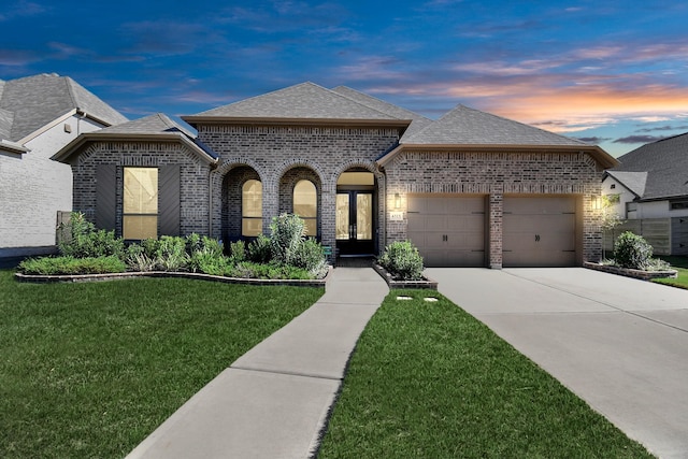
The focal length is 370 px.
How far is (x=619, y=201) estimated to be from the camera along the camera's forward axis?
2714 cm

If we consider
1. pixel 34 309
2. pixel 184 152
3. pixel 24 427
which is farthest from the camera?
pixel 184 152

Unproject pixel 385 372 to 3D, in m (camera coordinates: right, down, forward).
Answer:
(0.46, 1.59, 4.11)

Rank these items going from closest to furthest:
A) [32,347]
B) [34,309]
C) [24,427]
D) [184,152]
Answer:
[24,427]
[32,347]
[34,309]
[184,152]

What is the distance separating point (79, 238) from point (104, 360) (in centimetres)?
895

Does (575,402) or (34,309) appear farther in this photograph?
(34,309)

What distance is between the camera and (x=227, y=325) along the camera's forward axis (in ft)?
19.6

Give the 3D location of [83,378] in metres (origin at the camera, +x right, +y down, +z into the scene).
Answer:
(-2.77, 1.59, 3.94)

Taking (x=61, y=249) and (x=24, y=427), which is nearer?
(x=24, y=427)

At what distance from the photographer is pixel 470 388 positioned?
375 cm

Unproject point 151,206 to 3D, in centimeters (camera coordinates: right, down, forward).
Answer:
(-695, -81, 1334)

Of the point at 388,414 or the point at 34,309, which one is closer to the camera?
the point at 388,414

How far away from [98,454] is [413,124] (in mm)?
16849

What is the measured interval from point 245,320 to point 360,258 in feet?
32.0

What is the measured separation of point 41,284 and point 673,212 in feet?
99.9

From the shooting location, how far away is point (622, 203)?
26906mm

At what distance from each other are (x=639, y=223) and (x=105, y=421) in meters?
26.4

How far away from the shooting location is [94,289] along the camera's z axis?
8.45 metres

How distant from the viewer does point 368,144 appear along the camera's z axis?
14148mm

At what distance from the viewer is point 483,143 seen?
1312cm

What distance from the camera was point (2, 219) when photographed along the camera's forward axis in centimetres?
1731

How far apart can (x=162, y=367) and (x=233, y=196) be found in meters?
11.4

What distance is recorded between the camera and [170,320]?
244 inches
